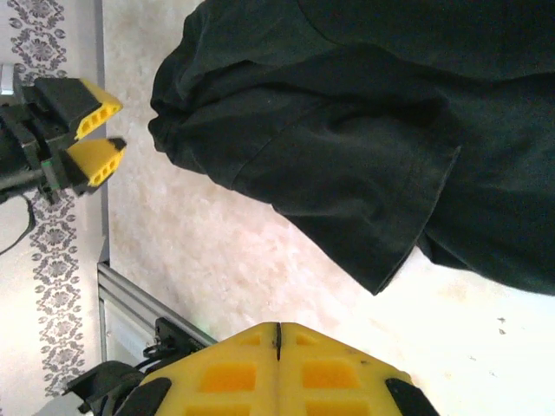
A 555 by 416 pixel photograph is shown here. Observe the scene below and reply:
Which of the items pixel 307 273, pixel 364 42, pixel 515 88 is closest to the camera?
pixel 515 88

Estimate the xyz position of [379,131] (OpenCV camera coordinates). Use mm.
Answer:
(69, -54, 230)

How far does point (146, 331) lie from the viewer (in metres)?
0.555

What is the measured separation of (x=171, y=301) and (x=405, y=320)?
1.129 ft

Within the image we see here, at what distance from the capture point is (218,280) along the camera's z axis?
1.369ft

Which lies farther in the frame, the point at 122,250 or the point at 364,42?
the point at 122,250

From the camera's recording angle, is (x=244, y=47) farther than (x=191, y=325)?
No

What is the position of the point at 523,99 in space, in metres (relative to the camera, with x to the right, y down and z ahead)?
(0.135, -0.062, 0.185)

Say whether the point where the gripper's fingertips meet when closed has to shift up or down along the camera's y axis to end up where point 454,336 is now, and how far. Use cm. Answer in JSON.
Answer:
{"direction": "down", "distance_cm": 5.7}

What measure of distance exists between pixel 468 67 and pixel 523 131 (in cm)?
5.1

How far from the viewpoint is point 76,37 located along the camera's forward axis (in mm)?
540

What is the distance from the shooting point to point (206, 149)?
0.348 metres

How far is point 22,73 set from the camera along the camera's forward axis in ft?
1.640

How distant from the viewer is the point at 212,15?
30.5 cm

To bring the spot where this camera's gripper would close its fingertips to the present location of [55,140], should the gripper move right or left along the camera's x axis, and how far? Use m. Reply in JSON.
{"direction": "left", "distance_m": 0.184}

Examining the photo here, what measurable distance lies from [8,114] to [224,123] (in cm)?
17.5

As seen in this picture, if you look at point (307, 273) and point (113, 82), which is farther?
point (113, 82)

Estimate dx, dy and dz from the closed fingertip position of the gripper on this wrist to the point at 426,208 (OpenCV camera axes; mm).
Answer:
(101, -38, 140)

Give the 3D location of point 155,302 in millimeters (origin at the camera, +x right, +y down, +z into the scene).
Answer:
(-189, 141, 525)

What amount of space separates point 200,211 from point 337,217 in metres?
0.198

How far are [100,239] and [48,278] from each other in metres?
0.104

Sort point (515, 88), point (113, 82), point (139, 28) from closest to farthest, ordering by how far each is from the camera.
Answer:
point (515, 88), point (139, 28), point (113, 82)

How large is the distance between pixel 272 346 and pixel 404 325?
0.230 m

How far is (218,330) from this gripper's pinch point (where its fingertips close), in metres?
0.365

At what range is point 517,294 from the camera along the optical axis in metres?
0.220

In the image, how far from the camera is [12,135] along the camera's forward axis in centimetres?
27.0

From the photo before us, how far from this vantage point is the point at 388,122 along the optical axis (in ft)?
0.743
